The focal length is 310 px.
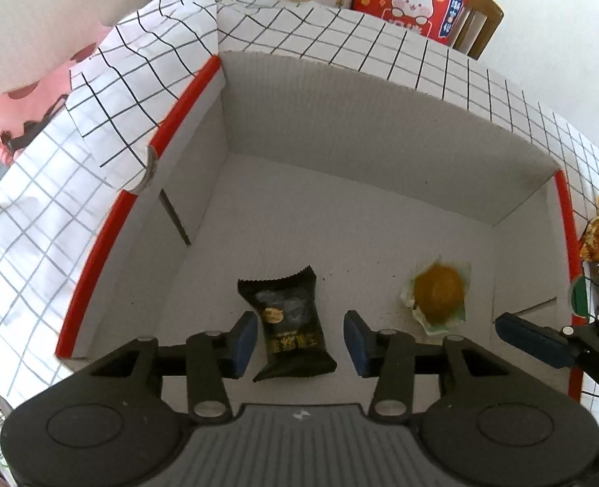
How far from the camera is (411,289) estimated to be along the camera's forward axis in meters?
0.23

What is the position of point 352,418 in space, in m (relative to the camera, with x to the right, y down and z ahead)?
(0.011, 0.035, 0.055)

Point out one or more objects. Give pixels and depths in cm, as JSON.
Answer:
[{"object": "box", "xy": [344, 107], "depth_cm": 20.4}, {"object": "black packet", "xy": [289, 324], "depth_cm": 18.5}]

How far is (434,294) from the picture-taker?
0.662 ft

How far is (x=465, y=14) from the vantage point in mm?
667

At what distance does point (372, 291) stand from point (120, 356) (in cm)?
19.1

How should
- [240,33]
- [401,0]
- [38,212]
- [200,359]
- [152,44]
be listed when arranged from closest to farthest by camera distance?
[200,359] < [38,212] < [152,44] < [240,33] < [401,0]

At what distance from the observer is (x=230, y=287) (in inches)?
8.84

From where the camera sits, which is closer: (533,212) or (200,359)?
(200,359)

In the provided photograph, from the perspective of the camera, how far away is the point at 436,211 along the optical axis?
0.865 ft

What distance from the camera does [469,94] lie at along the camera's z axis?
35.1 cm

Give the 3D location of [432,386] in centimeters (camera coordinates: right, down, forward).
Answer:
(10.3, 11.1, 20.4)

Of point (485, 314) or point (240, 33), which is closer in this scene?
point (485, 314)

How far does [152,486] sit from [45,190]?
31.7cm

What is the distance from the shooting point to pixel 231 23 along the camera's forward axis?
1.144 feet

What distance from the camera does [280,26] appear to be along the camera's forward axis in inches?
14.61

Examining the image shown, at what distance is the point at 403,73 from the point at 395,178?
0.676 ft

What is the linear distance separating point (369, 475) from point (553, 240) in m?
0.22
